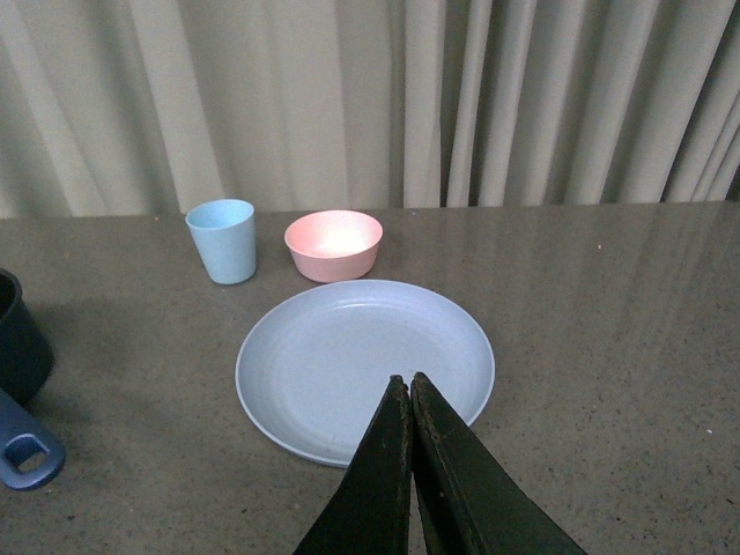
Looking through the camera, the point at (711, 434) is about 37 centimeters away.
Between the point at (176, 304) and the point at (272, 155), the object deeper in the scene is the point at (272, 155).
The estimated depth of the point at (511, 249) from the camera is 63 centimeters.
